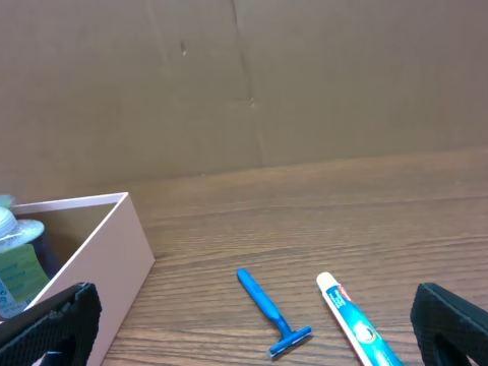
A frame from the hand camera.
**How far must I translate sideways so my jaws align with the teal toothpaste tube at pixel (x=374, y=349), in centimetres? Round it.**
Maybe 9 centimetres right.

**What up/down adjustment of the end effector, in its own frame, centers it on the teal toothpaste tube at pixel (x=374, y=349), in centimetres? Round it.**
Go 15 centimetres down.

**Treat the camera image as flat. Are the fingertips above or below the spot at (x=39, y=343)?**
In the camera image, the fingertips are above the spot at (x=39, y=343).

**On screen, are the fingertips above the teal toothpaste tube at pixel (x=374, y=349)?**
Yes.

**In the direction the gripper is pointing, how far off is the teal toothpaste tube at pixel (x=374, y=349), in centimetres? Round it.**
That'd be 10 centimetres.

